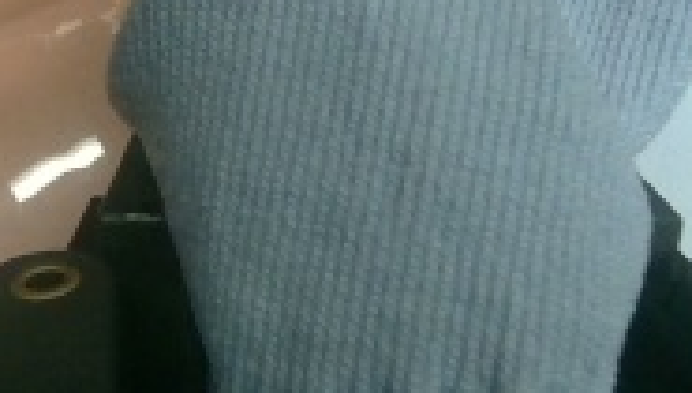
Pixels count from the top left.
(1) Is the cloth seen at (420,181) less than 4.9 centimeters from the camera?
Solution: No
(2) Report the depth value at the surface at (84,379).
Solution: 6.3 centimeters
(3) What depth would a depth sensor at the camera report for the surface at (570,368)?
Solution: 7.0 centimeters
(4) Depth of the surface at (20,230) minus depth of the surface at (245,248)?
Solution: 14.4 centimeters
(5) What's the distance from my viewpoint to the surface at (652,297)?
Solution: 8.2 centimeters
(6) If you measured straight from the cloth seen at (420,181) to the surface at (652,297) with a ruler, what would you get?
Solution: 2.8 centimeters
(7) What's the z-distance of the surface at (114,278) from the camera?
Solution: 7.6 centimeters
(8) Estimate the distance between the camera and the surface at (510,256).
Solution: 7.0 centimeters
